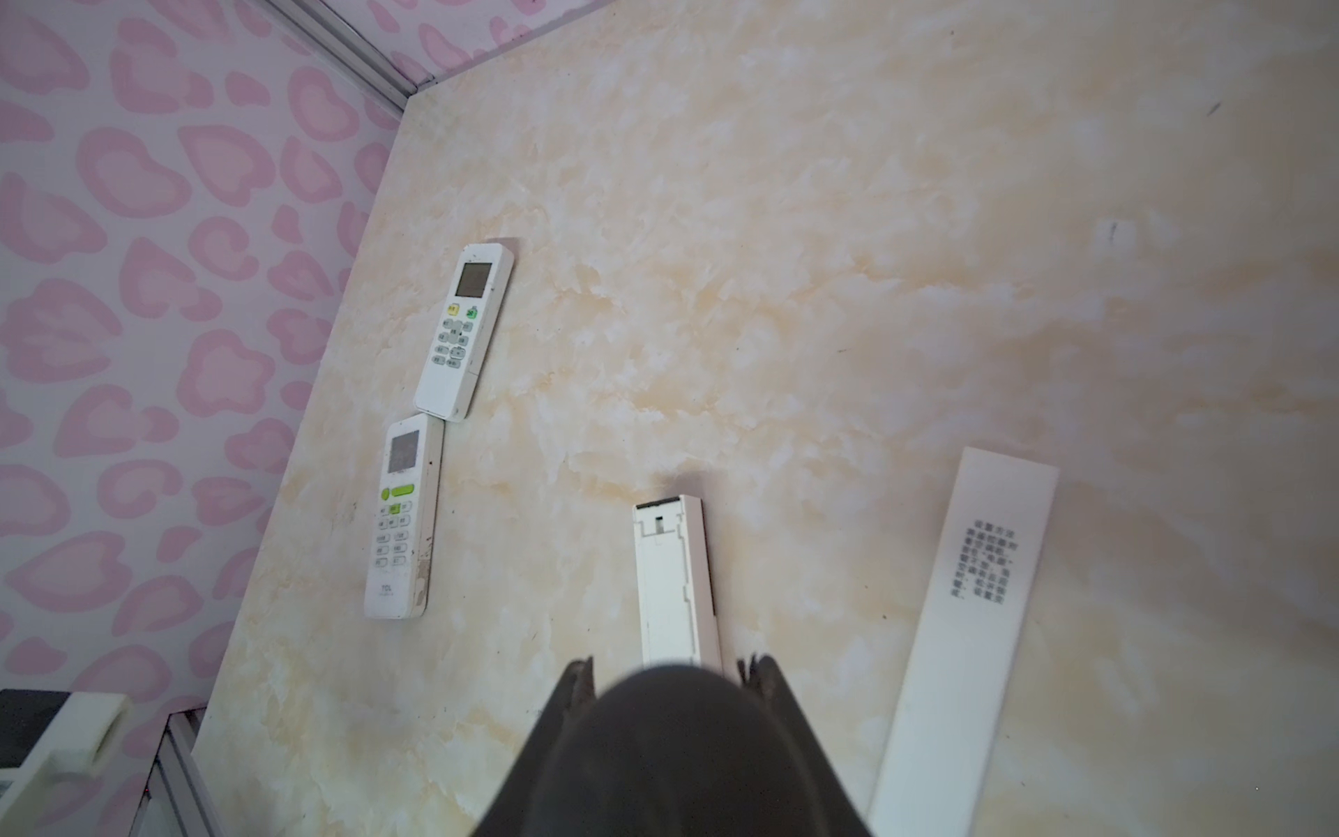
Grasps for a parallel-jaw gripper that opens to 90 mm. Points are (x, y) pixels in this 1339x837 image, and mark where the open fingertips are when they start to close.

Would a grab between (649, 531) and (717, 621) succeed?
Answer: No

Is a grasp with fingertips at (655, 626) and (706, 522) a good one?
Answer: No

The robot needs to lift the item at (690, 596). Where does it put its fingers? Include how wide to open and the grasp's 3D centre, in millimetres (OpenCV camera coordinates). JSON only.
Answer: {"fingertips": [[635, 579], [731, 568]], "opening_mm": 54, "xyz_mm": [7, 70, 227]}

